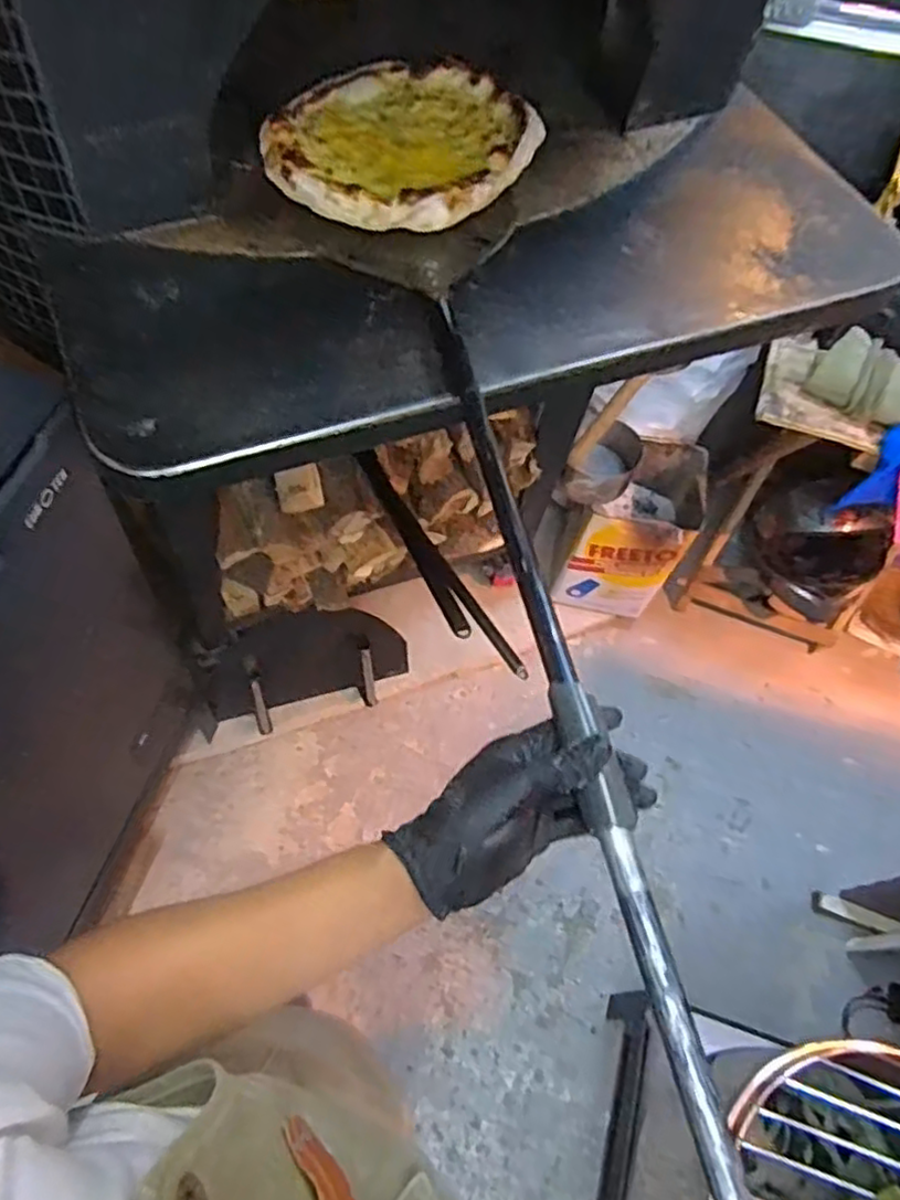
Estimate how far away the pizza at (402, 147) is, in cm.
74.5
